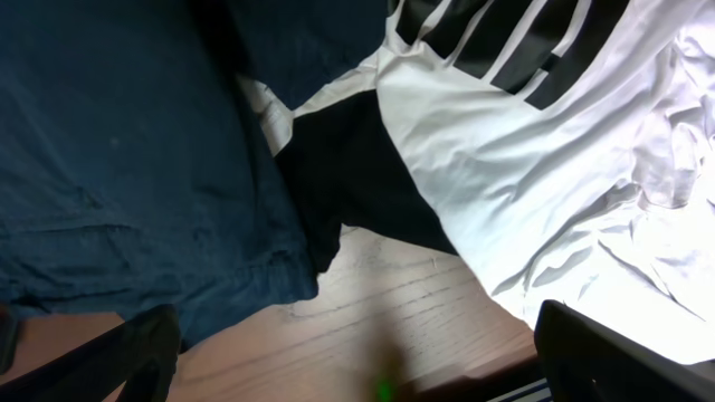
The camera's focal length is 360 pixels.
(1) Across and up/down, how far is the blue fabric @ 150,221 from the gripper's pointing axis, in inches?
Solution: 5.5in to the left, then 1.8in down.
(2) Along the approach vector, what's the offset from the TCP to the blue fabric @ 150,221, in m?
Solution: 0.145m.
